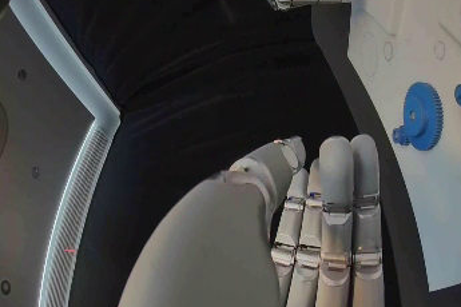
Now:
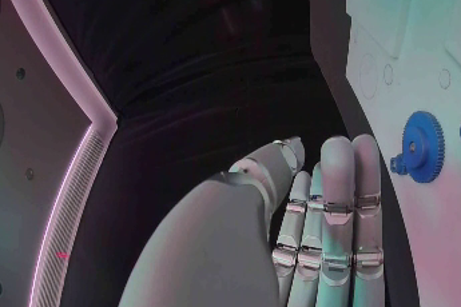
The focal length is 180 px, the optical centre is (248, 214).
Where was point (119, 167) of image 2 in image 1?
[124, 160]
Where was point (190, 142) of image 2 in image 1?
[194, 130]
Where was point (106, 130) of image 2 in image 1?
[109, 124]
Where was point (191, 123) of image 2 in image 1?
[195, 112]
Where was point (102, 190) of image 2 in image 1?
[107, 184]
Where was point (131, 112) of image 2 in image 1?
[133, 106]
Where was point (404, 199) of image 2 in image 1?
[407, 168]
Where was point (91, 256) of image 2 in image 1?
[99, 250]
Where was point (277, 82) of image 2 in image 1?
[279, 68]
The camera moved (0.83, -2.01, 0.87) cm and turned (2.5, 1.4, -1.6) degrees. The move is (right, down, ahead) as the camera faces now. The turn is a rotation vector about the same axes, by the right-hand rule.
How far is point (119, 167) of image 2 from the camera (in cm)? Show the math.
Match in image 1: (124, 160)
Lens distortion: too large to triangulate
Depth by eye ≈ 116.0 cm
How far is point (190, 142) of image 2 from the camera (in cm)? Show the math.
Match in image 1: (194, 130)
Lens distortion: too large to triangulate
Depth by eye ≈ 92.4 cm
